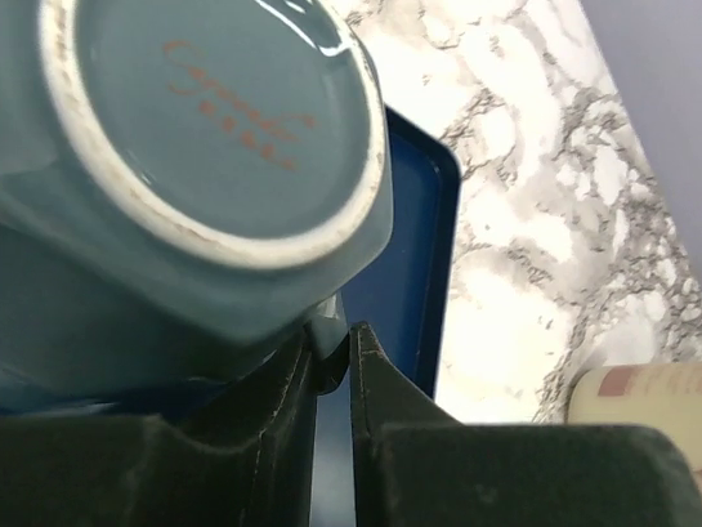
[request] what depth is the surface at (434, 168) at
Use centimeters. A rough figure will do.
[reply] About 25 cm.
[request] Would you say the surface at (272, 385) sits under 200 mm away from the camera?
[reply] Yes
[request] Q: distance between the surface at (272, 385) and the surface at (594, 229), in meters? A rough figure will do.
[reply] Roughly 0.31 m in a straight line.
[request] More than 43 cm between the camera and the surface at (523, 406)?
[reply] No
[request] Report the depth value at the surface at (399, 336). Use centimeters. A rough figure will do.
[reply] It's 22 cm away.
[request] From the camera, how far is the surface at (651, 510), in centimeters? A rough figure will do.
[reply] The camera is 3 cm from the surface at (651, 510).
